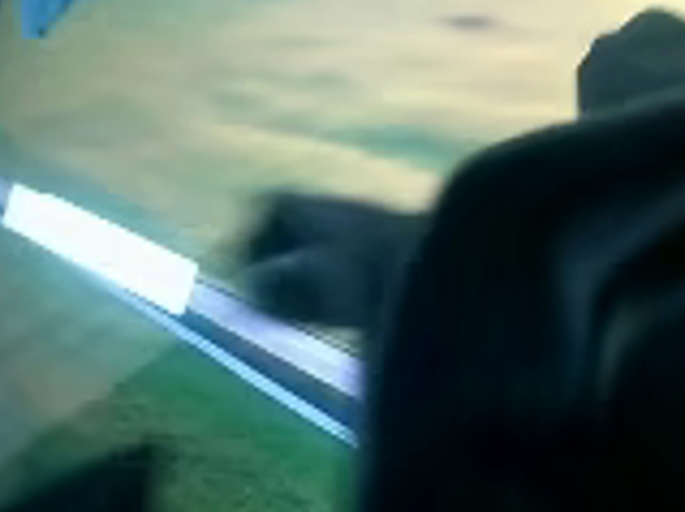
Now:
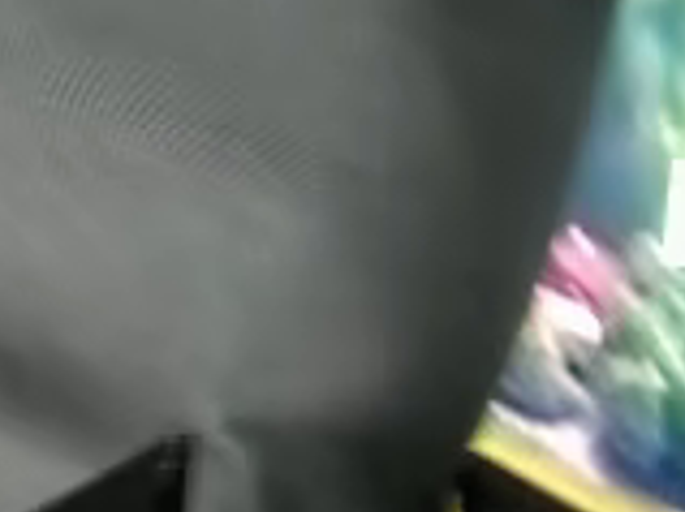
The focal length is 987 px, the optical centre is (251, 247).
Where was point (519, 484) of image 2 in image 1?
on the gripper
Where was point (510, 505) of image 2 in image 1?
on the gripper
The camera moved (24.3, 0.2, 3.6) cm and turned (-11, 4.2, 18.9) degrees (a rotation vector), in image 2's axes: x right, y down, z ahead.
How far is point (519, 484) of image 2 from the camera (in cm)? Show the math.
In image 1: it moves with the camera, so can't triangulate
Depth by eye: about 16.5 cm
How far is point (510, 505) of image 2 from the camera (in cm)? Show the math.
In image 1: it moves with the camera, so can't triangulate
Depth by eye: about 15.6 cm
